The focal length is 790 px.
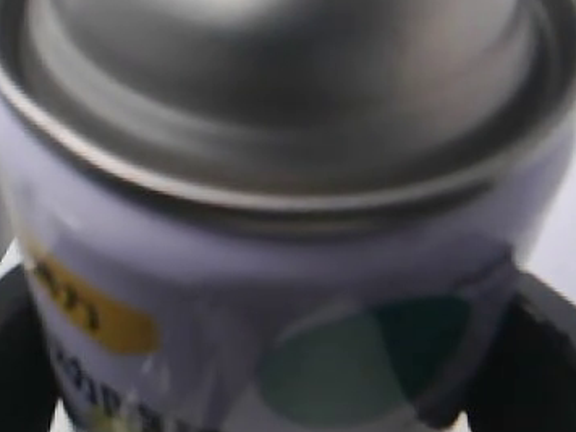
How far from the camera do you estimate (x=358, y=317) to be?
0.086 m

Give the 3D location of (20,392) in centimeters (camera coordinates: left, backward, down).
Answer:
(3.4, -10.3, 2.2)

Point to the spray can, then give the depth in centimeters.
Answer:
(275, 269), 8.2 centimeters

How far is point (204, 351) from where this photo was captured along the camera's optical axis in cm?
8.5

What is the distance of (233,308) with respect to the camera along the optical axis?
0.082 meters

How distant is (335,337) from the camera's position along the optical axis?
0.086m

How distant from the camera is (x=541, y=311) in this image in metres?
0.102

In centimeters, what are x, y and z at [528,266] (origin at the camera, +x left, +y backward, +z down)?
(-6.9, -23.5, 1.4)

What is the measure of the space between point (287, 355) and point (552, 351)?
0.108ft

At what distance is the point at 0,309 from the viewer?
10.2 cm

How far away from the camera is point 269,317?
0.271 feet

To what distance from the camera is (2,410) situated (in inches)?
3.87

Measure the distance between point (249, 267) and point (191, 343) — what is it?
10 mm

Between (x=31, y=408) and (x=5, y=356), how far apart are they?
0.043 ft
